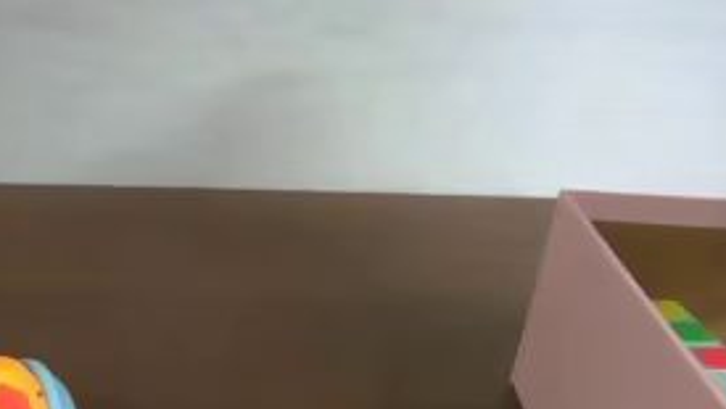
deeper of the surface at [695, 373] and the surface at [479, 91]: the surface at [479, 91]
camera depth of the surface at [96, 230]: 53.8 cm
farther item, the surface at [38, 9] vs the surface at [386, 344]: the surface at [38, 9]
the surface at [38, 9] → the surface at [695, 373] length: 45.3 cm
